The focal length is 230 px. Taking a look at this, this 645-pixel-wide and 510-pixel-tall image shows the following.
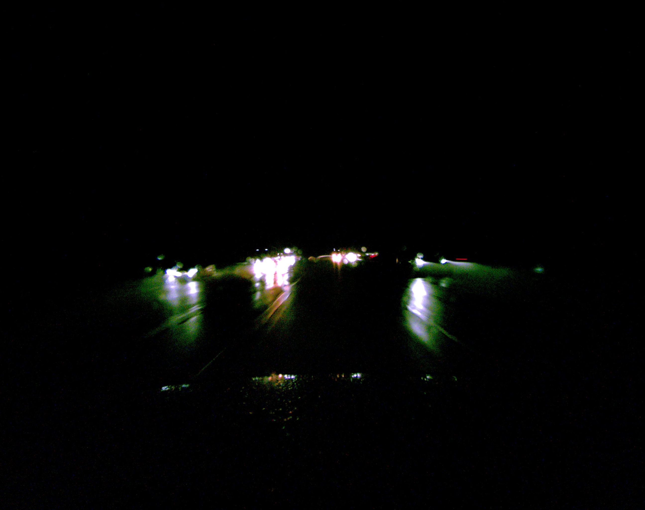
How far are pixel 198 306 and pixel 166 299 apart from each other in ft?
9.76

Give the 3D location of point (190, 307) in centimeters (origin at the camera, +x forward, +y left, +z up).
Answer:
(779, 457, -171)

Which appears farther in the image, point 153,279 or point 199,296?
point 153,279

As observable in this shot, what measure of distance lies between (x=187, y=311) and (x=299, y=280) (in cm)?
830

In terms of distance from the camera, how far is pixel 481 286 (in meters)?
10.6

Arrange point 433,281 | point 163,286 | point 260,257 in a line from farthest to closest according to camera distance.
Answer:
1. point 260,257
2. point 163,286
3. point 433,281

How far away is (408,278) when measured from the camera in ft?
49.1

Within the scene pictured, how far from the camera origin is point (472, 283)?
11707 mm

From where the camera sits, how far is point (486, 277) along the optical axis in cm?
1432

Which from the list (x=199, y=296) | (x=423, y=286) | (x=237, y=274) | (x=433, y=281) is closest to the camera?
(x=199, y=296)

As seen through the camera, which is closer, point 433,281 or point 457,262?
point 433,281

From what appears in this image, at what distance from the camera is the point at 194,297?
9.72 m

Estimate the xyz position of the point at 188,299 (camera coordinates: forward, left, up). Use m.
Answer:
(9.20, 5.50, -1.72)

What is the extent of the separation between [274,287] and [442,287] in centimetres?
836

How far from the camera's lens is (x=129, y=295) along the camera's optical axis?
11454mm

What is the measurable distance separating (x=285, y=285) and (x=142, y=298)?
6.62m

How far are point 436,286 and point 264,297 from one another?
7996 mm

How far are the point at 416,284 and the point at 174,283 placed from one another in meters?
16.7

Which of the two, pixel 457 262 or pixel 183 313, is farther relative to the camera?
pixel 457 262

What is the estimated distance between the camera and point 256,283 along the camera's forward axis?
1386 centimetres

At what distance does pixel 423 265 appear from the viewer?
18145 millimetres

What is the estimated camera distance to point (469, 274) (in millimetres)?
17115

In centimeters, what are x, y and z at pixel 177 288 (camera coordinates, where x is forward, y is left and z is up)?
(1304, 845, -181)
